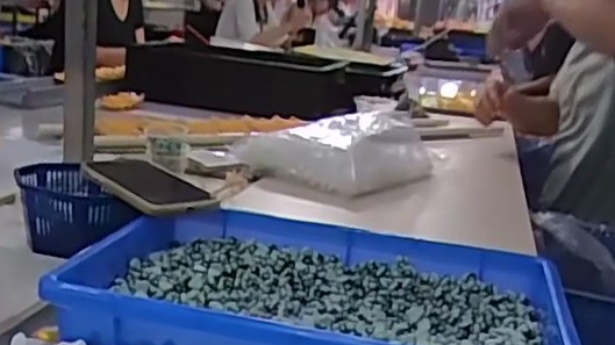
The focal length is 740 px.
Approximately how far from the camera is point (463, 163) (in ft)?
4.55

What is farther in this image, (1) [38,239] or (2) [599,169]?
(2) [599,169]

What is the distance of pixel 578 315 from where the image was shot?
0.91 meters

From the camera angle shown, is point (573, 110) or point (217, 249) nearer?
point (217, 249)

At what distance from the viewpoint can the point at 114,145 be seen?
3.782 ft

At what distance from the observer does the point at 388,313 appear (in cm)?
64.3

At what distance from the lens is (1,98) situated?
1543mm

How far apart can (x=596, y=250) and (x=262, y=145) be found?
0.59 meters

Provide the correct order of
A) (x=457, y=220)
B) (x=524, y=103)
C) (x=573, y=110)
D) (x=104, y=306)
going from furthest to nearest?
(x=524, y=103) > (x=573, y=110) > (x=457, y=220) > (x=104, y=306)

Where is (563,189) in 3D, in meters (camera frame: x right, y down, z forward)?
(0.518, 0.036, 1.503)

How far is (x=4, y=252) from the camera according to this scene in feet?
2.35

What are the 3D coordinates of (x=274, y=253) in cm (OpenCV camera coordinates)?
(-3.0, 7.6, 69.2)

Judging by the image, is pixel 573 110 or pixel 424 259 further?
pixel 573 110

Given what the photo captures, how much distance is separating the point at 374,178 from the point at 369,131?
10.9 centimetres

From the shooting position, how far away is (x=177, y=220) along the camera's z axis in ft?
2.34

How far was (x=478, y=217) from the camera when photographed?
1368 mm

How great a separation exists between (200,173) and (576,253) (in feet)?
2.06

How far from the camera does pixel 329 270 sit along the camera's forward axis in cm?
69.0

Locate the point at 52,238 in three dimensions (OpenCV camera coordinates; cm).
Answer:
(-25.0, 6.5, 72.6)

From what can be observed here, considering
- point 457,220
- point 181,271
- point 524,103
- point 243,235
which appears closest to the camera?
point 181,271

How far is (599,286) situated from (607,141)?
1.136 ft

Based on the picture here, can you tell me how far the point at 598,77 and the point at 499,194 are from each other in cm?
28.5

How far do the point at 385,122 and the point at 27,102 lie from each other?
778 millimetres
